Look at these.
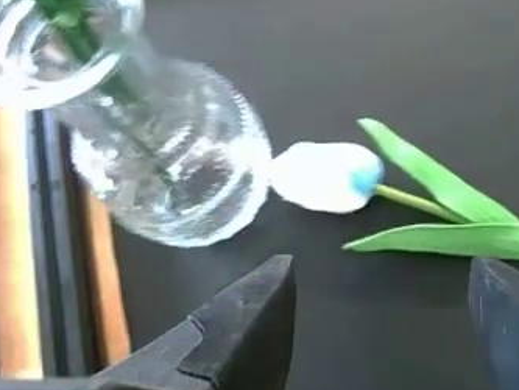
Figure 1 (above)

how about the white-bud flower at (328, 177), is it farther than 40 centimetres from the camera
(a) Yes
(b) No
b
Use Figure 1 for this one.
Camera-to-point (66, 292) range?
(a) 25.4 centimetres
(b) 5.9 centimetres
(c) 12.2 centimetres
a
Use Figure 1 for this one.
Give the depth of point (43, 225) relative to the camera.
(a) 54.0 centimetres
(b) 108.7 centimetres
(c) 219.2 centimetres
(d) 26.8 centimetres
d
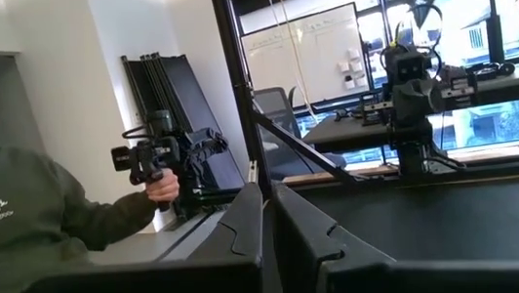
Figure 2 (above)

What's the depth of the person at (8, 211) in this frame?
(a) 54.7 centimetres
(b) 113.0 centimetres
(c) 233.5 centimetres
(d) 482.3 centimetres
a
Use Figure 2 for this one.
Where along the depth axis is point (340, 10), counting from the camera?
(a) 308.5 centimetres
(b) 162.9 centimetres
a
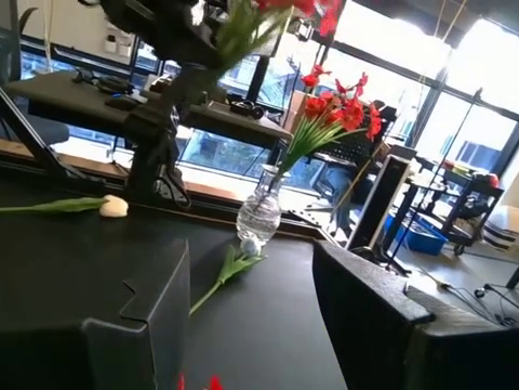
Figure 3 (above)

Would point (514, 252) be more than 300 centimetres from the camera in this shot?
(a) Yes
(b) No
a
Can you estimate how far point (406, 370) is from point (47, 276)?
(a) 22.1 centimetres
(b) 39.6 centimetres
b
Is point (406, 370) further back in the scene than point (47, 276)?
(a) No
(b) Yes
a
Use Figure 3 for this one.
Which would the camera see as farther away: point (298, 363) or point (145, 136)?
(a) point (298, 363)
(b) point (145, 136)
b
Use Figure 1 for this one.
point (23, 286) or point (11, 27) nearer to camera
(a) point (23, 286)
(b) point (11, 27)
b
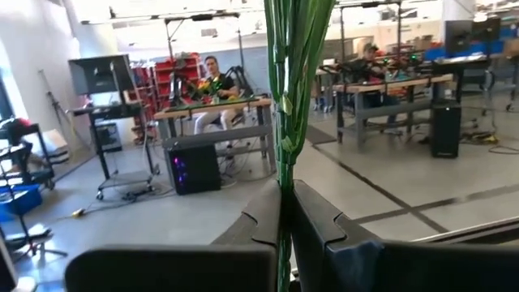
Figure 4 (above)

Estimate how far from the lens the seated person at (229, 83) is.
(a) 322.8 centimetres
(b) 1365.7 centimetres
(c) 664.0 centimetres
a
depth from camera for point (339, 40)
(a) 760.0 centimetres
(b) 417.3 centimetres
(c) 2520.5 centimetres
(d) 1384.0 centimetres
b
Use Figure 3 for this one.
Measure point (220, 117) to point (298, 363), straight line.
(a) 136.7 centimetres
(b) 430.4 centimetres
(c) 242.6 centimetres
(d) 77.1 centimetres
d
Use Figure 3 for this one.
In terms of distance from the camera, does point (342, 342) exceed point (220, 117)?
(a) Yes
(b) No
b
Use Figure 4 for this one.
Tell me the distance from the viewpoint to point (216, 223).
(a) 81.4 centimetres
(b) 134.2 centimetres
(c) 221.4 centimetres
c
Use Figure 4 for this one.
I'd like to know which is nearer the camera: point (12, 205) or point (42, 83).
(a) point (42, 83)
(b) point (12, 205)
b
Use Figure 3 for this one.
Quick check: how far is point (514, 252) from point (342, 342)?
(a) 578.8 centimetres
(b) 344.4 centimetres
a
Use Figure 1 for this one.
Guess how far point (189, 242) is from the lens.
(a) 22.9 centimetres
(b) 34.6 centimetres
a
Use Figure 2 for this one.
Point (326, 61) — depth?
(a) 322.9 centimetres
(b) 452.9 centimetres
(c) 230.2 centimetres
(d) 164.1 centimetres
a
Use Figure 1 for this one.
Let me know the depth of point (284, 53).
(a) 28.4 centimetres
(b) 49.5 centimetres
a
